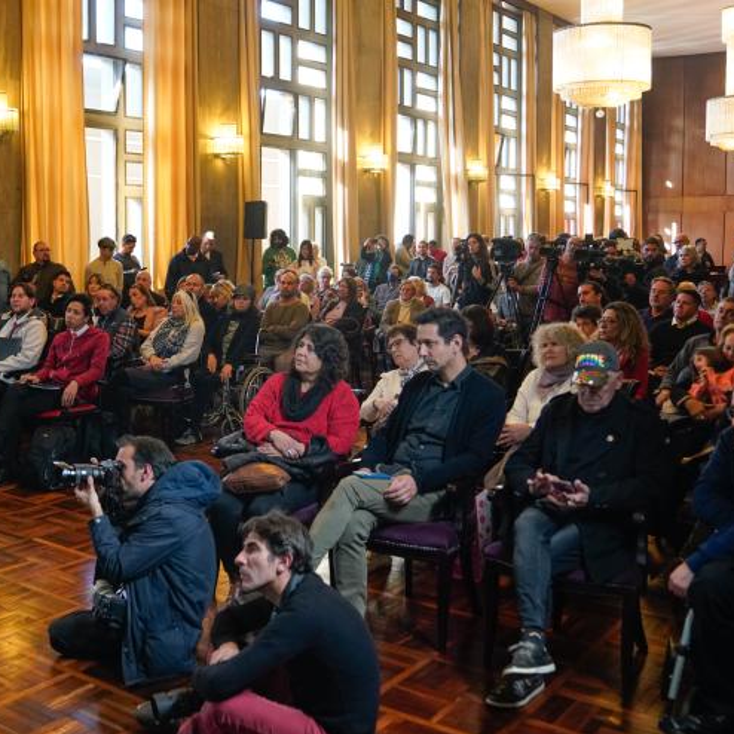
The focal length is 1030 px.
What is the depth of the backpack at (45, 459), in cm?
593.4
